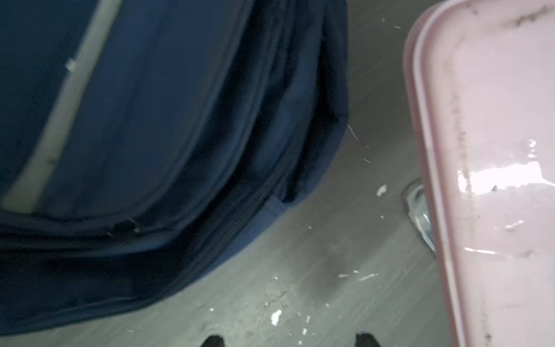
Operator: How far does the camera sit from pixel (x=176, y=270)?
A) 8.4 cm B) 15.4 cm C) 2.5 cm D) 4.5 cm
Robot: B
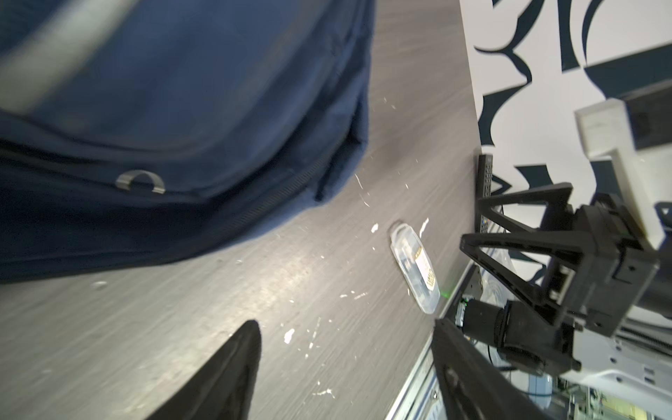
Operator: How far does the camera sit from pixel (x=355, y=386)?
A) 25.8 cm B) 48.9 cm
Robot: A
